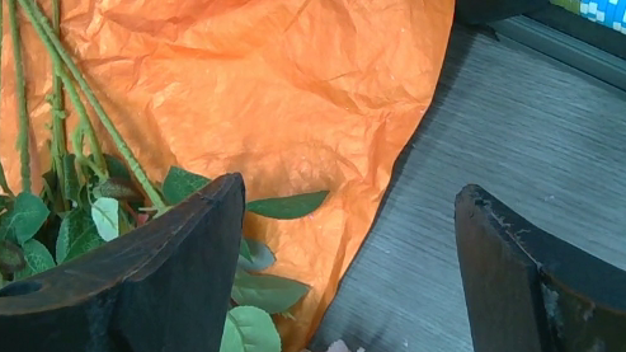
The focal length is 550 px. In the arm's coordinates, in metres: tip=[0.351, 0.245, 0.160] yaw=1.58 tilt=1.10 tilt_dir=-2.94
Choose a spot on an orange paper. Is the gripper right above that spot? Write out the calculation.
Orange paper: at (266, 85)
Spot straight below the gripper: (451, 212)
Offset right in the image ≈ -0.103 m
Offset up in the image ≈ 0.075 m
Image right, in the arm's axes = (cos(yaw), sin(yaw)) = (cos(1.58), sin(1.58)) = (-0.009, 1.000)
Image up, in the arm's axes = (-sin(yaw), cos(yaw)) = (-1.000, -0.009)
Move = offset right * image right + offset up * image up = -0.103 * (-0.009, 1.000) + 0.075 * (-1.000, -0.009) = (-0.074, -0.104) m
Goal = tip + move = (0.351, 0.245) + (-0.074, -0.104) = (0.277, 0.141) m
Distance to move = sqrt((-0.074)^2 + (-0.104)^2) = 0.128 m
Lined up (within 0.02 m)? 0.128 >= 0.02, so no
